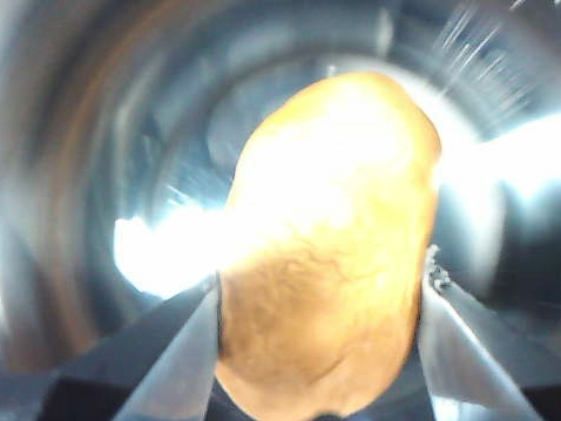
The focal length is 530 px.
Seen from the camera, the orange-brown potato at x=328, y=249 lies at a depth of 11.6 centimeters.
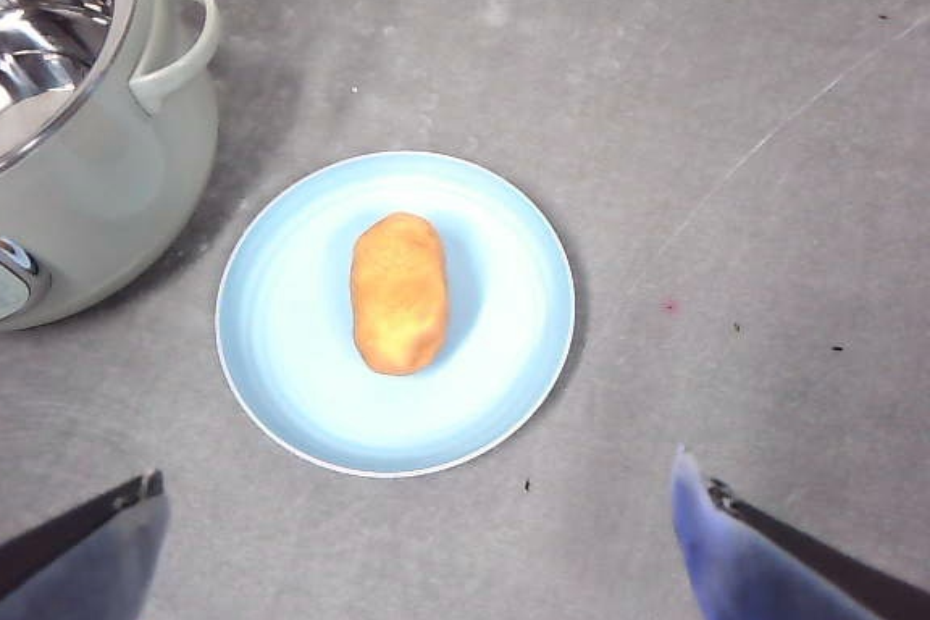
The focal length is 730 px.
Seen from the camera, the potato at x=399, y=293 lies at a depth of 36.8 centimeters.
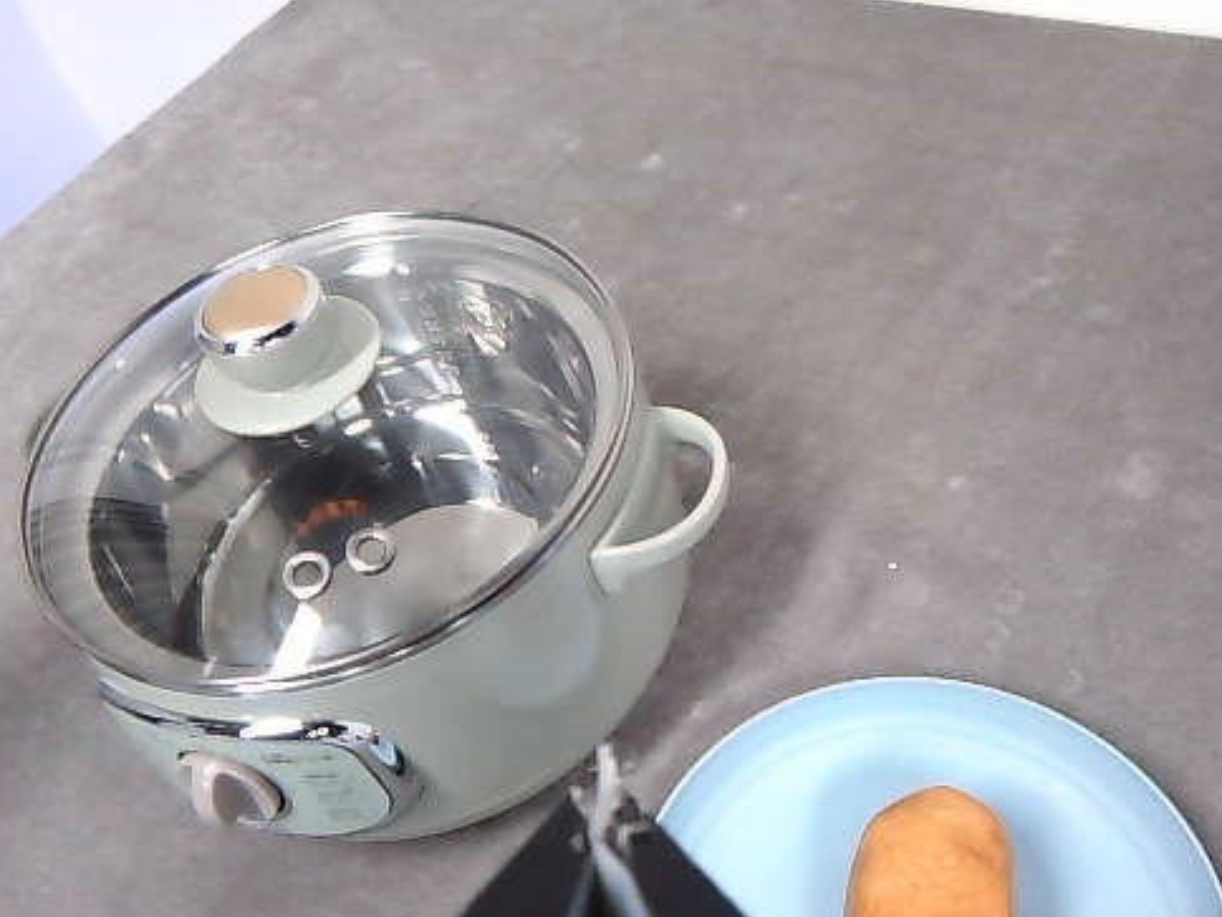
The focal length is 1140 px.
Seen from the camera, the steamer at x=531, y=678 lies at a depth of 39.9 centimeters.
